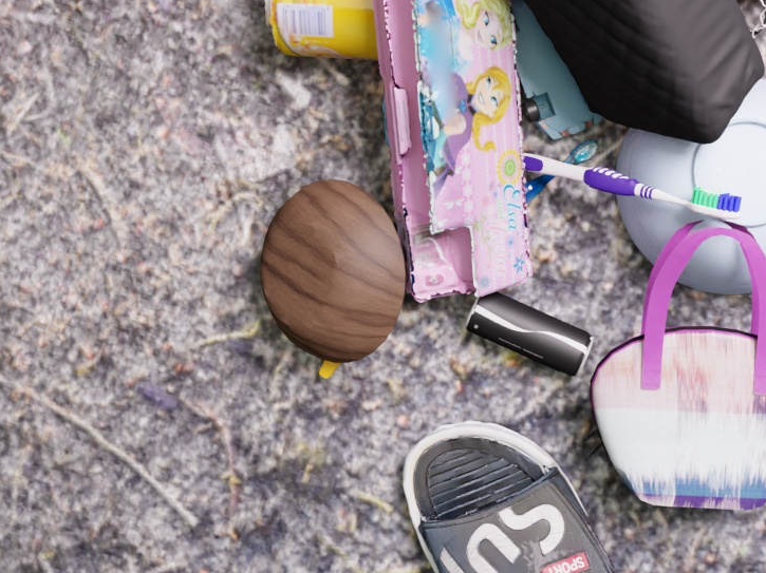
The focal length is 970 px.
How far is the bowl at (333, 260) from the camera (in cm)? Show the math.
Edge pixels: (337, 180), (337, 362)
Real size ≈ 11.6 cm
Size in pixels = 362 − 180 = 182 px
Distance = focal length × real size / size in pixels = 970 × 11.6 / 182 = 61.8 cm
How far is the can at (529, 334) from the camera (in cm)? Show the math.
Edge pixels: (472, 306), (587, 358)
Real size ≈ 8.3 cm
Size in pixels = √((587 − 472)² + (358 − 306)²) = 126 px
Distance = focal length × real size / size in pixels = 970 × 8.3 / 126 = 63.9 cm
